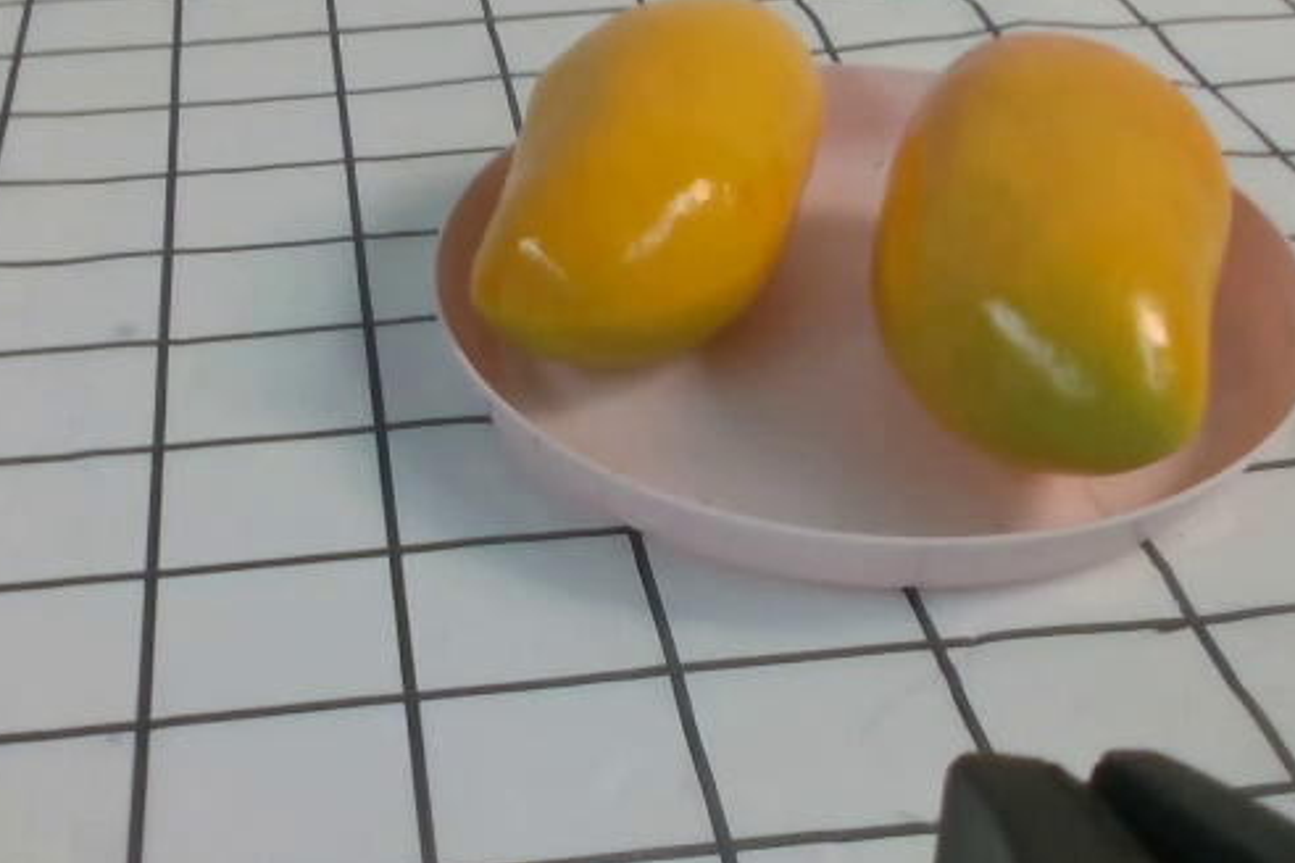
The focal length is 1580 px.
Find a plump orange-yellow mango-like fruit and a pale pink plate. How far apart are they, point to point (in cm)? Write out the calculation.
Plump orange-yellow mango-like fruit: at (664, 146), depth ≈ 32.1 cm
Pale pink plate: at (775, 451), depth ≈ 33.0 cm
Difference in the image plane ≈ 6.6 cm
Depth difference = 33.0 − 32.1 = 0.9 cm
Straight-line distance = √(difference in the image plane² + depth difference²) = √(6.6² + 0.9²) = 6.7 cm
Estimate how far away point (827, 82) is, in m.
0.417
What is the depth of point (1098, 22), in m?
0.467
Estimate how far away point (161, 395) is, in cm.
35.7
